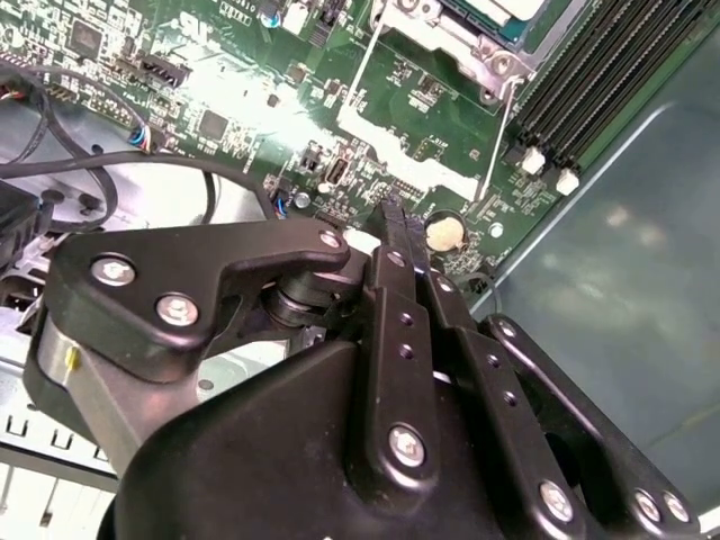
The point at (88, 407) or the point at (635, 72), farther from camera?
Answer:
the point at (635, 72)
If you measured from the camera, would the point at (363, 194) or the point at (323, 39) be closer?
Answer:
the point at (323, 39)
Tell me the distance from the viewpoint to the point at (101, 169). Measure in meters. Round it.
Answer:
0.20 m
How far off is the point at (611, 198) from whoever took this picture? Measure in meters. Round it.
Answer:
0.19 m
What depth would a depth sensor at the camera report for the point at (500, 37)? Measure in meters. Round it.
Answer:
0.18 m
